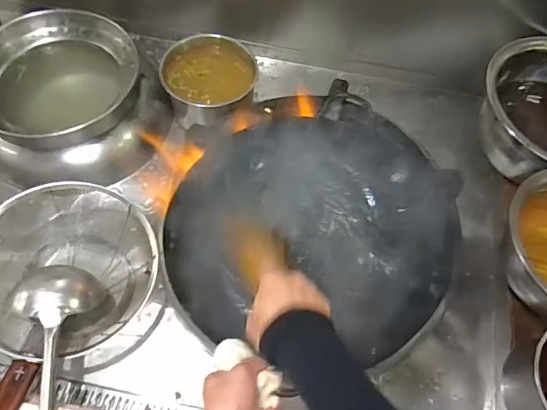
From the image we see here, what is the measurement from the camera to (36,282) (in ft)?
2.452

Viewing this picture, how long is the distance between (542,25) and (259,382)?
871 millimetres

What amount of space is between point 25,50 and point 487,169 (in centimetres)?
96.0

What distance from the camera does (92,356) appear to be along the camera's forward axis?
2.521 ft

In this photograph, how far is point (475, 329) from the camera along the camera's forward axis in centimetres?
80.5

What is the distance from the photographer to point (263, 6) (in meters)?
1.106

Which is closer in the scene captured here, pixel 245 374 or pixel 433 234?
pixel 245 374

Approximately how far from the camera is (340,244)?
0.795 meters

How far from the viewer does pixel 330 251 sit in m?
0.796

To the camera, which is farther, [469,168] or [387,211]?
[469,168]

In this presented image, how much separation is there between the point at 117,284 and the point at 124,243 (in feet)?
0.235

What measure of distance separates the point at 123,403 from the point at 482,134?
2.681 ft

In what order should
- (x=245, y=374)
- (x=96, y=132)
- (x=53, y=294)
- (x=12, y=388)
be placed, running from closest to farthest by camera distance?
(x=245, y=374) < (x=12, y=388) < (x=53, y=294) < (x=96, y=132)

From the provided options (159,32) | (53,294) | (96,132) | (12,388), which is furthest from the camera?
(159,32)

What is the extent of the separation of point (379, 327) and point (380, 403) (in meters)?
0.228

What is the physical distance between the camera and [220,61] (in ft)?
3.122

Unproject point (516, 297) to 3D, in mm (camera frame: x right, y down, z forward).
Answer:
(404, 153, 756)

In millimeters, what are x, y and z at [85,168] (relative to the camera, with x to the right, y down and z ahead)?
(-368, -72, 929)

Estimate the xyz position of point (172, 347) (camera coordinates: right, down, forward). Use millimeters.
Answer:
(-169, 238, 787)

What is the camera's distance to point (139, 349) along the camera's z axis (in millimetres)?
786

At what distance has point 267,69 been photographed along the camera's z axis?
3.524 ft

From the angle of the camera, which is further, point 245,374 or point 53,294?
point 53,294

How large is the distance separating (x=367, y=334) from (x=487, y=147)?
486 mm
